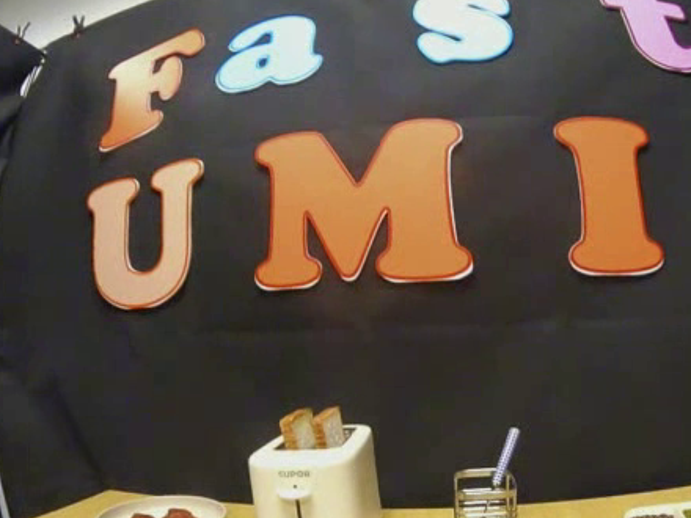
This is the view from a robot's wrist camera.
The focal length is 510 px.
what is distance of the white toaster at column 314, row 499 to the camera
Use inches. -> It's roughly 18.1 inches from the lens.
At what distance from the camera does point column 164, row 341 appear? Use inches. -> Maybe 33.5 inches.
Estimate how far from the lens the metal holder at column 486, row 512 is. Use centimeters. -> Estimated at 46.2 centimeters.
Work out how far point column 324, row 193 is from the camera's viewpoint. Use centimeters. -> Approximately 80.5 centimeters.
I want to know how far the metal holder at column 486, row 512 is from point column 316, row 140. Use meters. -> About 0.674 meters apart.
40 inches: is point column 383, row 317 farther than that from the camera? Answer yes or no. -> No.
